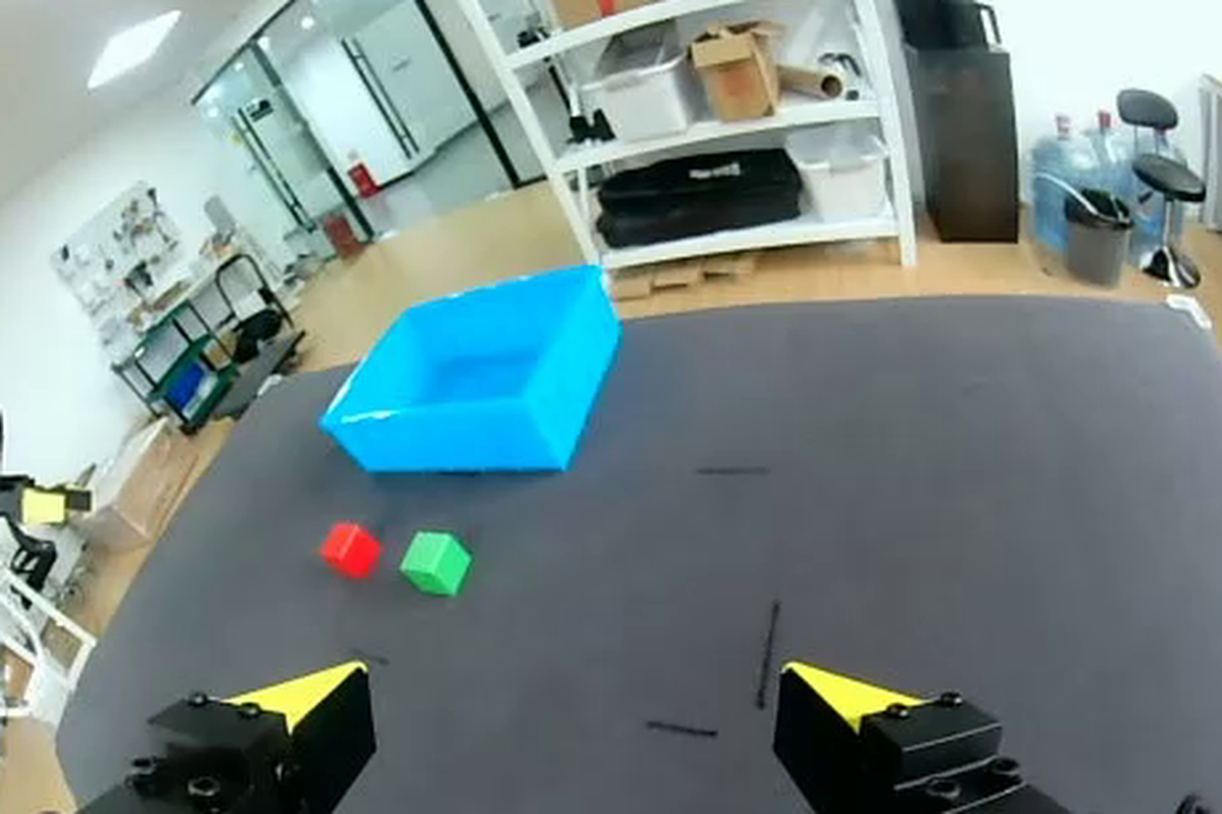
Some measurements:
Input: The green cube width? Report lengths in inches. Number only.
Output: 1.8
